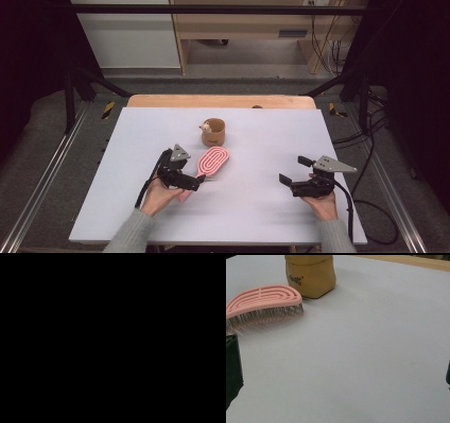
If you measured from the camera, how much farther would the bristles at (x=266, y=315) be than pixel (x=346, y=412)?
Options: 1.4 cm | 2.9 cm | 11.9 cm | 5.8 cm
11.9 cm
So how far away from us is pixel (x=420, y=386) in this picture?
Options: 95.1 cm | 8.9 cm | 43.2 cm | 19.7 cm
19.7 cm
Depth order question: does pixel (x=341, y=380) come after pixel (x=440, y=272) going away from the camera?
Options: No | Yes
No
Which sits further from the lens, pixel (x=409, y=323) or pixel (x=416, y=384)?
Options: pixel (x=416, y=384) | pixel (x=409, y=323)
pixel (x=409, y=323)
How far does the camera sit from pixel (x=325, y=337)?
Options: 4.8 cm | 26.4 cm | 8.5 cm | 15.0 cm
26.4 cm
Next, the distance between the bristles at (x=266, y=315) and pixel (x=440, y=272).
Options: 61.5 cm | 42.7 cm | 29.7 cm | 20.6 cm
29.7 cm
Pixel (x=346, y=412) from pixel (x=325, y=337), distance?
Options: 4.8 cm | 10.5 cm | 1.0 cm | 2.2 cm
10.5 cm
